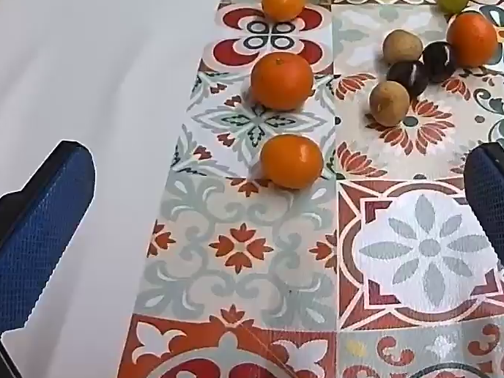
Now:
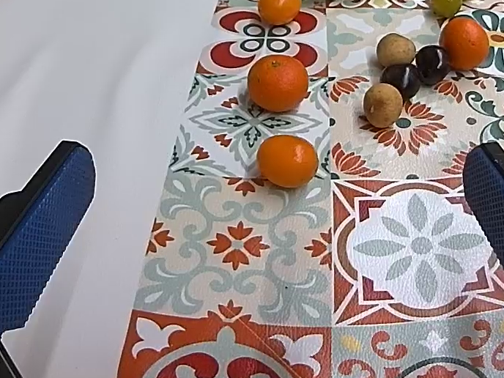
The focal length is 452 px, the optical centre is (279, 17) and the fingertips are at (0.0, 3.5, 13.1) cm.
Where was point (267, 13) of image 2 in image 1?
[271, 10]
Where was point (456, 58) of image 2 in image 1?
[463, 55]
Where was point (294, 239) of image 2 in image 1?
[299, 241]
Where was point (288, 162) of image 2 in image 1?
[292, 161]
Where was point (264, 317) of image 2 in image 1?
[267, 322]
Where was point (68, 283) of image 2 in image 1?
[68, 284]
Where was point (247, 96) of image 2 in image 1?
[250, 94]
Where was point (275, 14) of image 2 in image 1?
[279, 10]
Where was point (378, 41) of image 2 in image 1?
[384, 37]
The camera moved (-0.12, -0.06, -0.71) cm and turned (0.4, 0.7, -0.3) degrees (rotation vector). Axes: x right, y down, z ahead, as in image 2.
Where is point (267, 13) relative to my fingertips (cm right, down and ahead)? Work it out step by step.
In image 1: (271, 10)
Lens distortion: small
Corrected for the turn = (271, 10) rotated by (-0.4, -0.7, 0.3) degrees = (266, 13)
Disparity in x = 266 - 267 = -1 px, too small to triangulate
Depth by eye ~ 37.2 cm
Right of the camera = (x - centre x) * depth / focal length = (267 - 279) * 37.2 / 452 = -1.0 cm
Down from the camera = (y - centre y) * depth / focal length = (13 - 17) * 37.2 / 452 = -0.3 cm
From the fingertips = (right, down, depth) - fingertips = (-1.0, -0.3, 37.2) - (0.0, 3.5, 13.1) = (-1.0, -3.8, 24.1) cm
Between the fingers? no
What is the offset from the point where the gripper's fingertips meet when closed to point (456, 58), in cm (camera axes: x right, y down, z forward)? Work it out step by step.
In image 1: (463, 55)
Lens distortion: too large to triangulate
Depth by eye ~ 31.7 cm
Right of the camera ~ 13.2 cm
Down from the camera ~ 3.1 cm
From the fingertips = (right, down, depth) - fingertips = (13.2, 3.1, 31.7) - (0.0, 3.5, 13.1) = (13.2, -0.4, 18.6) cm
Between the fingers? no
